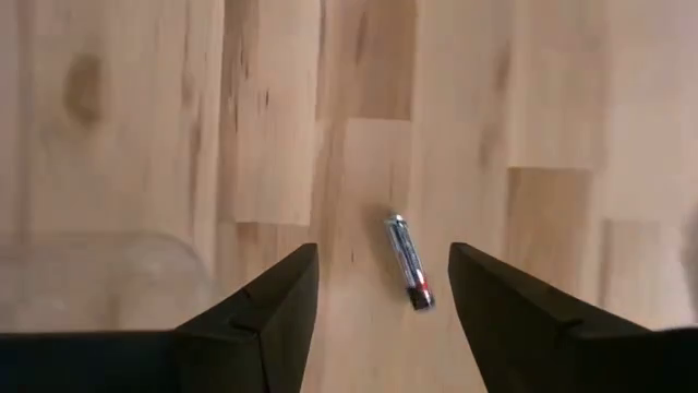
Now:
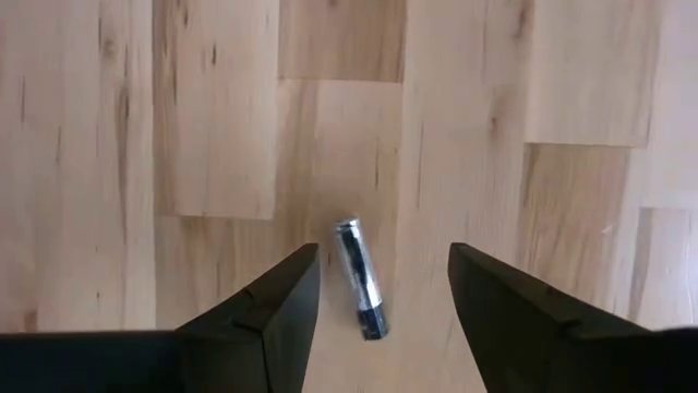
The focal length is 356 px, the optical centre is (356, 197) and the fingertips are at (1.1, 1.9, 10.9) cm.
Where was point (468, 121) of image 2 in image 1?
[463, 150]
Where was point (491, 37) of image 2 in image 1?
[480, 88]
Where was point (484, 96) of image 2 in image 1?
[475, 132]
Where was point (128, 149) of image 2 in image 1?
[197, 170]
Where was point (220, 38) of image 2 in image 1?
[272, 87]
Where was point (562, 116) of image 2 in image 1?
[537, 147]
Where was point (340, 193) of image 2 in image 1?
[362, 205]
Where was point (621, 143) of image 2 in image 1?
[584, 168]
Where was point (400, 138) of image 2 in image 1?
[410, 162]
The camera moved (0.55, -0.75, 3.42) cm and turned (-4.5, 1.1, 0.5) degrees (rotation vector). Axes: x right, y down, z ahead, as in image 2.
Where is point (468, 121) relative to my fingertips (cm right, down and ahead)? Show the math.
In image 1: (463, 150)
Lens distortion: small, but there's too little parallax to triangulate reliably
Estimated depth ≈ 12.5 cm
Right of the camera = (x - centre x) * depth / focal length = (468 - 356) * 12.5 / 356 = 3.9 cm
Down from the camera = (y - centre y) * depth / focal length = (121 - 197) * 12.5 / 356 = -2.7 cm
From the fingertips = (right, down, depth) - fingertips = (3.9, -2.7, 12.5) - (1.1, 1.9, 10.9) = (2.8, -4.6, 1.6) cm
Is that point where the fingertips would close? no
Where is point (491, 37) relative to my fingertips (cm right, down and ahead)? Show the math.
In image 1: (480, 88)
Lens distortion: small
With the camera's turn undone = (480, 88) rotated by (4.5, -1.1, -0.5) degrees = (475, 56)
Shift in y = 56 - 37 = 19 px
Pixels from centre = 56 - 197 = -141 px
Depth = (focal length * move down - pixels from centre * move ahead) / shift = (356 * (-0.75) - (-141) * 3.42) / 19 = (-267 - (-482.22)) / 19 = 215.22 / 19 = 11.3 cm
Right of the camera = (x - centre x) * depth / focal length = (491 - 356) * 11.3 / 356 = 4.3 cm
Down from the camera = (y - centre y) * depth / focal length = (37 - 197) * 11.3 / 356 = -5.1 cm
From the fingertips = (right, down, depth) - fingertips = (4.3, -5.1, 11.3) - (1.1, 1.9, 10.9) = (3.2, -7.0, 0.4) cm
Is that point where the fingertips would close? no
